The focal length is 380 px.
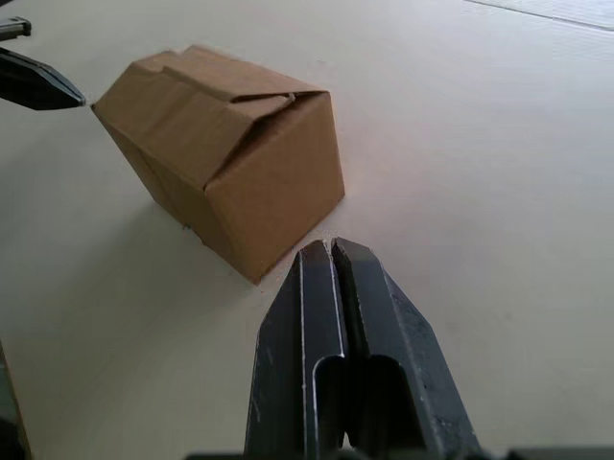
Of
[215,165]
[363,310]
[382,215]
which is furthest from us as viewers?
[382,215]

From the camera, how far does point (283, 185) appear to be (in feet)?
0.533

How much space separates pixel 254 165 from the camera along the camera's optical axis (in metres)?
0.147

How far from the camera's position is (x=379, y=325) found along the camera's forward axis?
0.063m

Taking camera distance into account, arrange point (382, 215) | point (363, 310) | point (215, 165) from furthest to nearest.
point (382, 215) > point (215, 165) > point (363, 310)

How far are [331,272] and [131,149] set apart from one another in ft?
0.480

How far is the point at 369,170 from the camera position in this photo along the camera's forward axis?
0.682ft

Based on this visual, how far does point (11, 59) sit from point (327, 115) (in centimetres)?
20.2

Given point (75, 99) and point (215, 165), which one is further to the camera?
point (75, 99)

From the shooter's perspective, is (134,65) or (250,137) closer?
(250,137)

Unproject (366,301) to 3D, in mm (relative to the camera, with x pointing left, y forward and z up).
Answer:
(-10, 67, -12)

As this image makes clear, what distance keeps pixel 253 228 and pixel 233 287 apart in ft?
0.136

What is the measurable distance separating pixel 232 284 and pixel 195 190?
0.208 feet

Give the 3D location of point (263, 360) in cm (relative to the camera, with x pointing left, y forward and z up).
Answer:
(0.8, 6.2, -2.2)

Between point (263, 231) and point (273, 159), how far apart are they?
3.3 centimetres

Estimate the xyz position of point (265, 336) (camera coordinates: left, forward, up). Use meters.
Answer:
(0.008, 0.066, -0.018)

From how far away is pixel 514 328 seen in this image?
5.52 inches

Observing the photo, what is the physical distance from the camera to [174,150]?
15.2cm

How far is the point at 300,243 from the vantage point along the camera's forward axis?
0.626 ft

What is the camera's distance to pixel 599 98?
0.629 feet

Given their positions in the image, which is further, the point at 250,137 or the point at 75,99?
the point at 75,99

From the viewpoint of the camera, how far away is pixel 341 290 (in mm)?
73

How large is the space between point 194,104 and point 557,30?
0.752 feet
